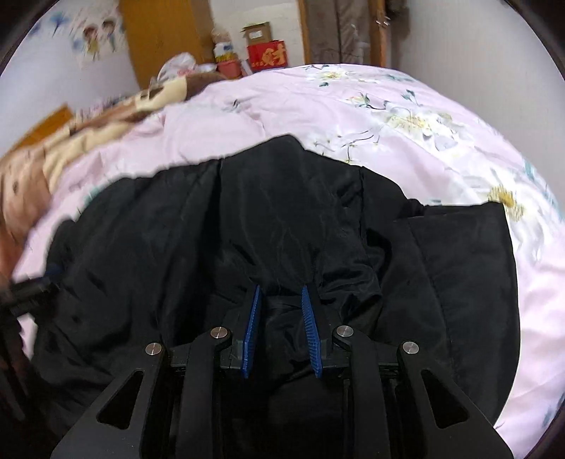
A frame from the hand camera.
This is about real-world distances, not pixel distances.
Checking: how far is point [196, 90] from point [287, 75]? 38.5 cm.
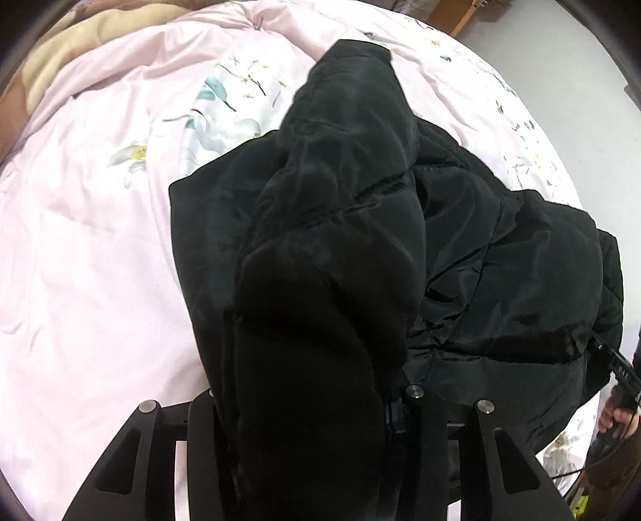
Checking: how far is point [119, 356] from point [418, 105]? 52.3 cm.
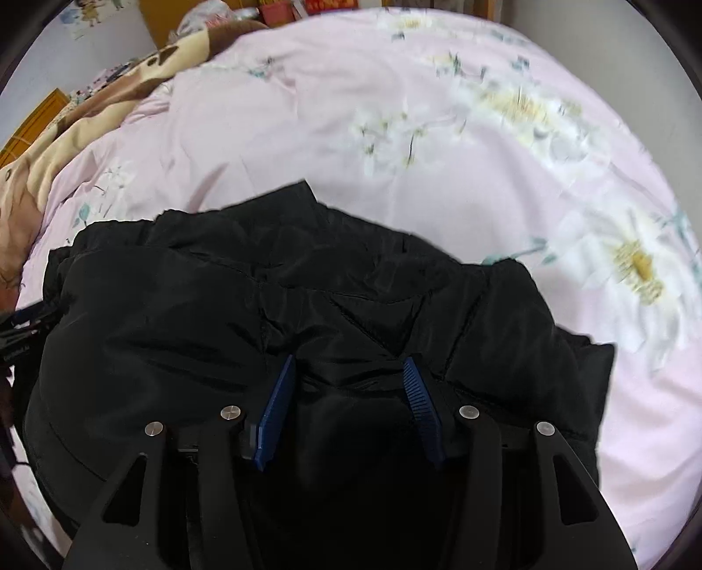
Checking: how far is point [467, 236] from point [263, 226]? 13.2 cm.
